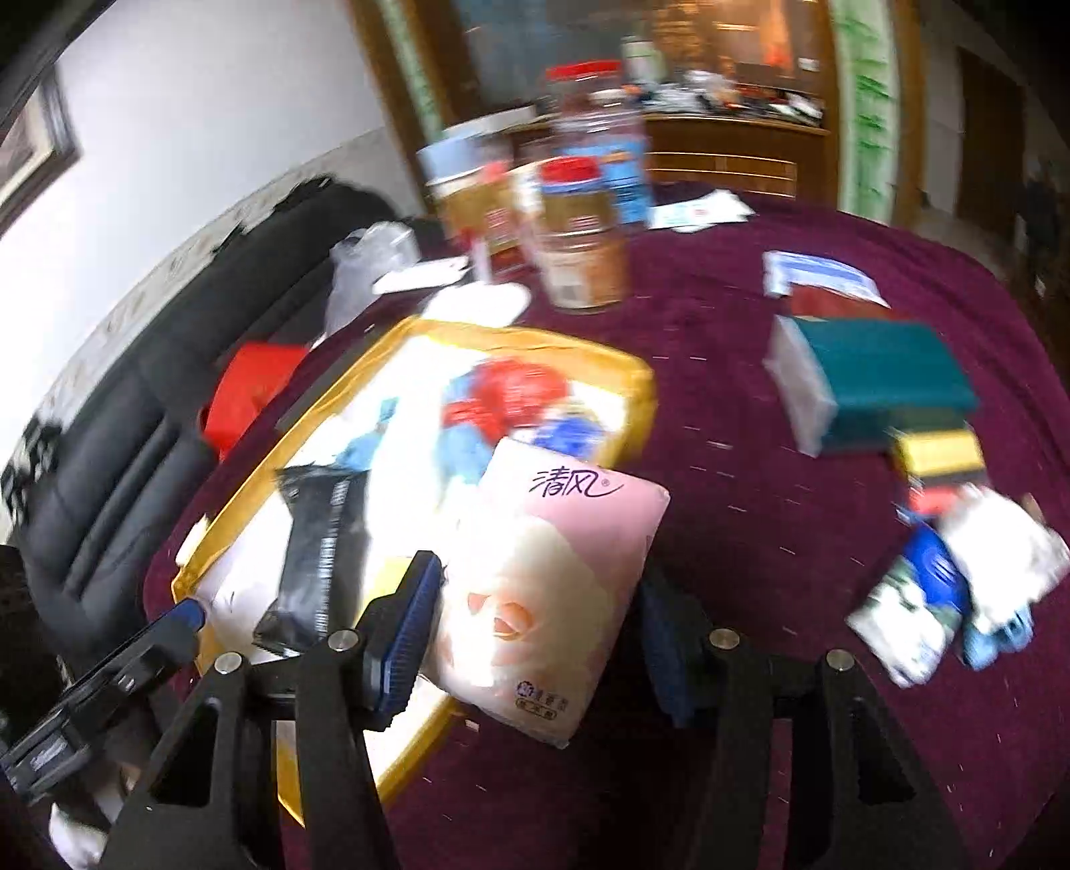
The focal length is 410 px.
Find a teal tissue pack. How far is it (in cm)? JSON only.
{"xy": [870, 382], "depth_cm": 17.7}
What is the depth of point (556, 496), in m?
0.102
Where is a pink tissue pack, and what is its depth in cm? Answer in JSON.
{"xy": [549, 589], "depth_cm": 9.2}
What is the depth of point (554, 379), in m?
0.261
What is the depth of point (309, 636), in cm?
18.8
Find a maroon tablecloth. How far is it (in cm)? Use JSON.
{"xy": [770, 502], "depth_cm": 20.6}
